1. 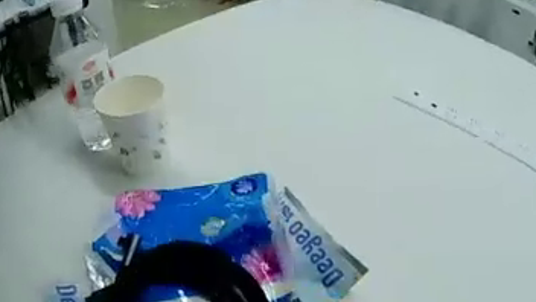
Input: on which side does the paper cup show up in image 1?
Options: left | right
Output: left
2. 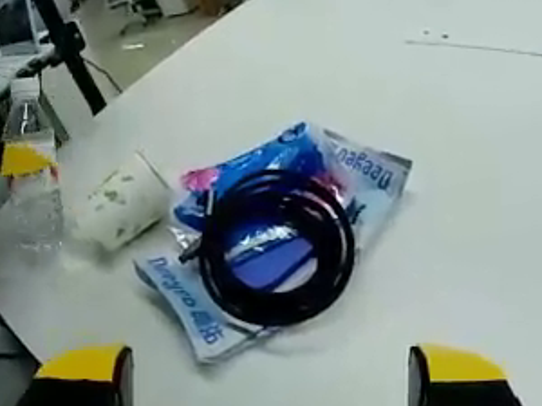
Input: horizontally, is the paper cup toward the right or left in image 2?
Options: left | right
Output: left
